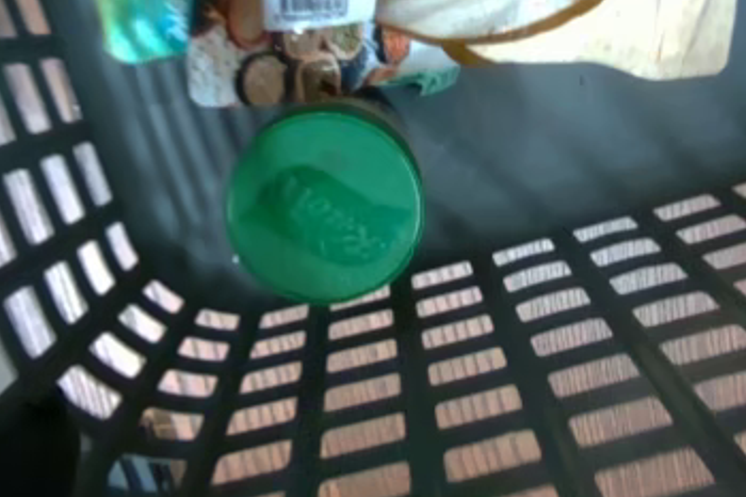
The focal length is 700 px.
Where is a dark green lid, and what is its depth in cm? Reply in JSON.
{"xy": [327, 188], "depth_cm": 22.5}
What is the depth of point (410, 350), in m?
0.249
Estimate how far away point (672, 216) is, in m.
0.291
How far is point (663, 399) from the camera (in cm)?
19.2
